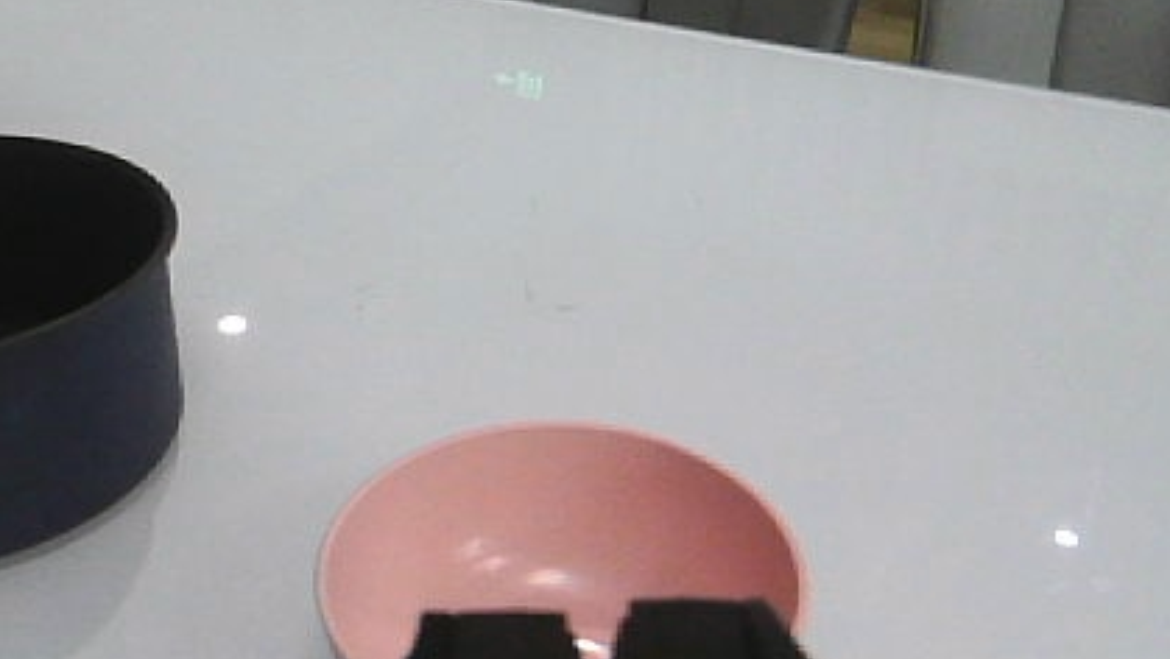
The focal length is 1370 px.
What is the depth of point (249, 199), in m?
0.696
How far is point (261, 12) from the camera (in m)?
0.946
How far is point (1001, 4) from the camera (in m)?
1.206
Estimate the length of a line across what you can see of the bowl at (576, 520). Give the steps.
Physical size ≈ 13.4 cm
Edge pixels: (318, 572), (798, 553)
Apparent size = √((798 − 318)² + (572 − 553)²) = 480 px
